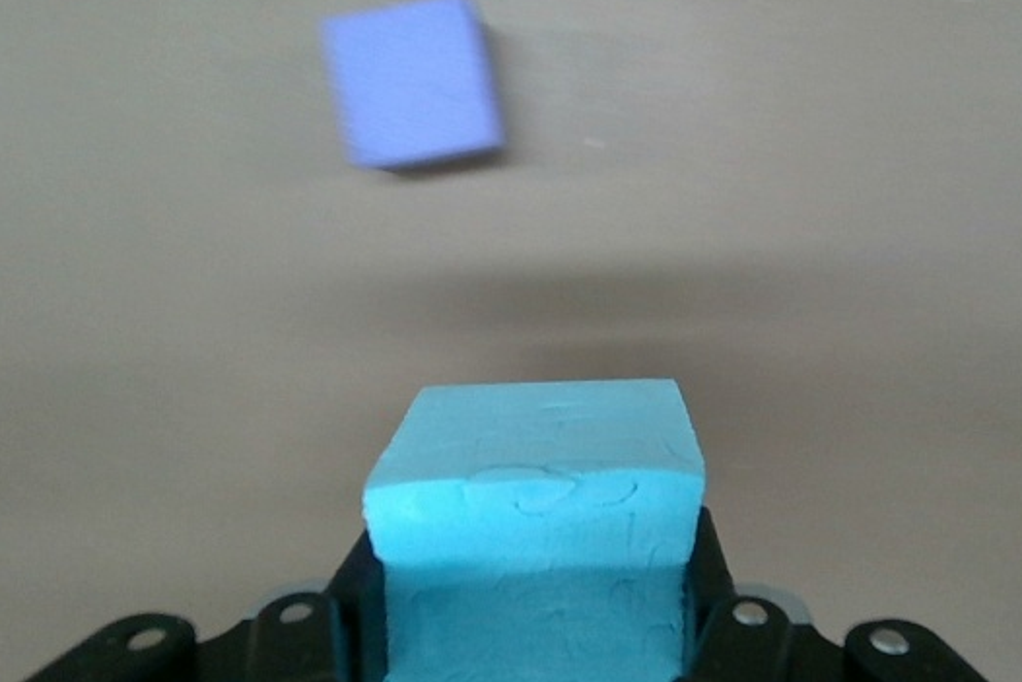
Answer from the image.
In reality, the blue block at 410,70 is 6.1 centimetres wide.
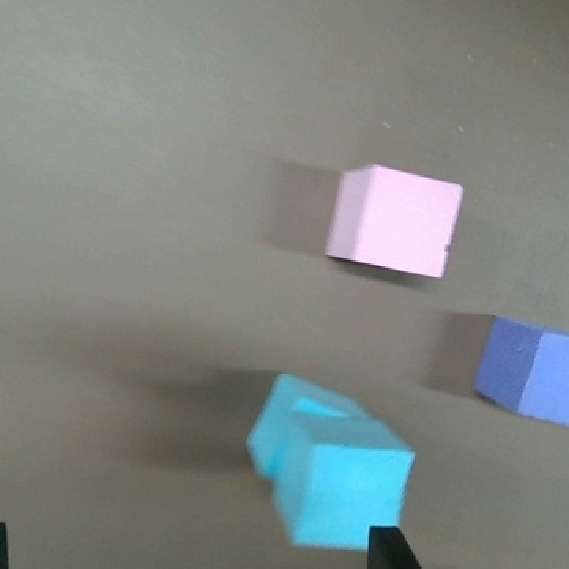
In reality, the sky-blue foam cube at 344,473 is 7.3 centimetres wide.
